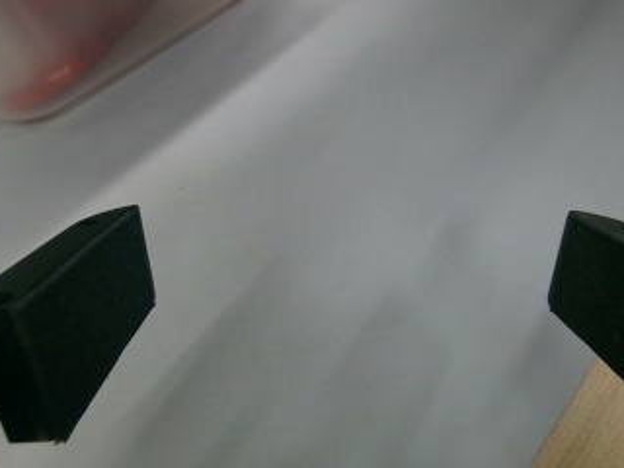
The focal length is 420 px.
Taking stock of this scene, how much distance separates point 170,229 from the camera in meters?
0.141

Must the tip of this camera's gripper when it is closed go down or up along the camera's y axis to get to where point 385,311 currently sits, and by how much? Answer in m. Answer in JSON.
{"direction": "down", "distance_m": 0.021}

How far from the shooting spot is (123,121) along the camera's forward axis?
0.162 m

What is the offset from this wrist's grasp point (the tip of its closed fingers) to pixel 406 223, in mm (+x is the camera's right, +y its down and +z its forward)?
(19, -6, 28)

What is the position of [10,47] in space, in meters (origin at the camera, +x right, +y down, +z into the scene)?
(-0.095, -0.059, 0.135)

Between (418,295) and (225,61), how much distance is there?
12.2 cm

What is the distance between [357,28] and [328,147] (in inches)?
2.56

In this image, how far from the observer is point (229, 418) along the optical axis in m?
0.114

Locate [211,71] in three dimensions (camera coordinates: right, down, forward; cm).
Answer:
(-4.1, -6.6, 17.3)

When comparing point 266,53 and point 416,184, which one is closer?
point 416,184

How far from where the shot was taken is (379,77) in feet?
0.553

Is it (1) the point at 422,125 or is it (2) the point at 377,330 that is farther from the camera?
(1) the point at 422,125

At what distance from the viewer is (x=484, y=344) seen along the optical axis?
12.1cm

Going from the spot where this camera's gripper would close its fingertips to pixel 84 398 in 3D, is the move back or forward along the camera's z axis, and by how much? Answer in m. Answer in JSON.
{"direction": "back", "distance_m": 0.044}

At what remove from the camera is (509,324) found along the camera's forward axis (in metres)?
0.123

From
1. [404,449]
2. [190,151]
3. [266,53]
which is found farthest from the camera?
[266,53]

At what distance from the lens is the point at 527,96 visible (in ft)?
0.531

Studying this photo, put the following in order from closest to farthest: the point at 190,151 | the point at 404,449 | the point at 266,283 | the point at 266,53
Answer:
1. the point at 404,449
2. the point at 266,283
3. the point at 190,151
4. the point at 266,53

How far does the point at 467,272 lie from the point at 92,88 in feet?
0.514

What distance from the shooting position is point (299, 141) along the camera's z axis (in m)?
0.155

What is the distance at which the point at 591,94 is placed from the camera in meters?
0.162

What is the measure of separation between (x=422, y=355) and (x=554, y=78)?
125 mm

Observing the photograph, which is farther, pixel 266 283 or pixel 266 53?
pixel 266 53

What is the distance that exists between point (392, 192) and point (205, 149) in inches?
2.72

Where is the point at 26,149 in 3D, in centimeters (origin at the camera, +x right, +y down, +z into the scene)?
(-10.5, -3.1, 15.7)

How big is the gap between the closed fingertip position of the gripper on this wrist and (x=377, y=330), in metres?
0.030
